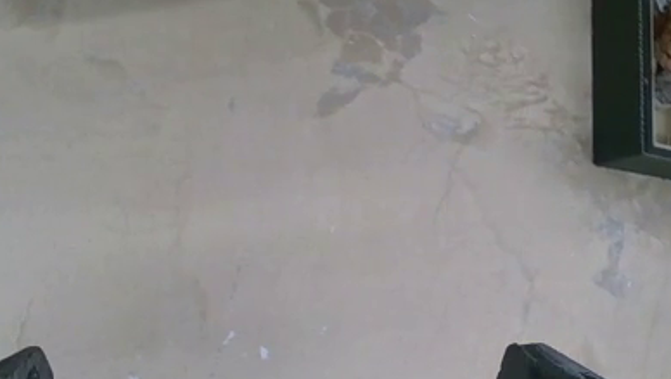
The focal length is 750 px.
What is the depth value of point <360, 139>, in cm? Number only.
44.7
Point <286, 262> — depth, in cm? Number only.
41.2
In this photo, does point <61, 115> lie less than 20 centimeters from the point the shot was taken from?
no
What's the camera depth reading for point <626, 163>, in cm? Number only.
52.2
which of point <178, 56> and point <21, 301> does the camera see from farther away
point <178, 56>
